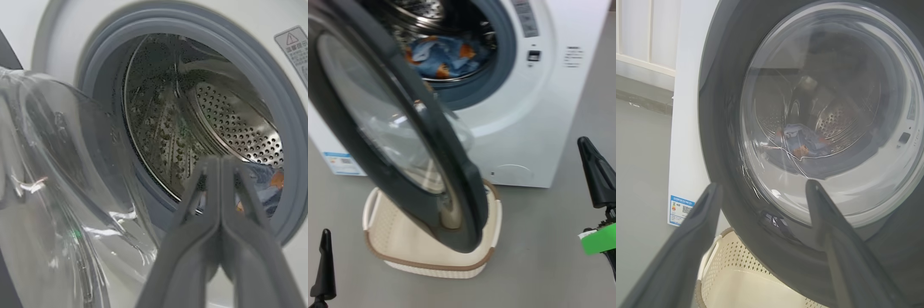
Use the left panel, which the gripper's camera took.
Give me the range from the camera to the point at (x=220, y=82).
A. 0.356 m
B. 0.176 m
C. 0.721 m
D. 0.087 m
C
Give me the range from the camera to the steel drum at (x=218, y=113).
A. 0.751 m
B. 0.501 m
A
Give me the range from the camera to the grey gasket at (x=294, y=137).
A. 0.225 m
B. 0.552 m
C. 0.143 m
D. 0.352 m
D
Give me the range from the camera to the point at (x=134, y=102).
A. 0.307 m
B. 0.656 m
B
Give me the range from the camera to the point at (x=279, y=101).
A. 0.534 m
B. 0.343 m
B
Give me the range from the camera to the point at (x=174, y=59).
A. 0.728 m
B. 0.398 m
A
